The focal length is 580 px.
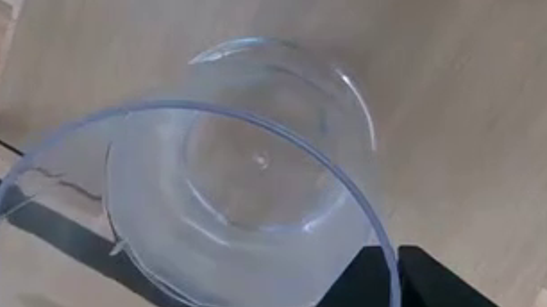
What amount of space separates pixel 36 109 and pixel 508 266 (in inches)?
6.66

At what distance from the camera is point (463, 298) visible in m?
0.078

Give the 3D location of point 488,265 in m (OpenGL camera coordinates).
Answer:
(0.068, -0.035, -0.175)

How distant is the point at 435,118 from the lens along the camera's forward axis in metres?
0.171

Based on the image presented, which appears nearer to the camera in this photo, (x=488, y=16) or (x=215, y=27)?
(x=488, y=16)

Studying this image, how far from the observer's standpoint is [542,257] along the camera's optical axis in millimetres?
169

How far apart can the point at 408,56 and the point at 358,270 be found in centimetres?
9.5

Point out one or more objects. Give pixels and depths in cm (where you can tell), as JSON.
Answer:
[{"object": "clear glass cup", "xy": [188, 236]}, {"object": "shelf", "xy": [510, 47], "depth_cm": 16.0}]

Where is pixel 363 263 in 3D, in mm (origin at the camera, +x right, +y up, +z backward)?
(15, -18, -95)

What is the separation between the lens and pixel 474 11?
0.528 feet

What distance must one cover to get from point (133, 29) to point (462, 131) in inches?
4.33

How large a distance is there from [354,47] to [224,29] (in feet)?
0.137

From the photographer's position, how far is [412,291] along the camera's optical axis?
0.275 ft

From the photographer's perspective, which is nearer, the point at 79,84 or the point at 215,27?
the point at 215,27

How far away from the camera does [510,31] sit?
159 mm

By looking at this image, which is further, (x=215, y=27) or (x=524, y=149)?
(x=215, y=27)

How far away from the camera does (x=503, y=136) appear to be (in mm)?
166

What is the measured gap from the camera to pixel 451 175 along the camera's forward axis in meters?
0.173
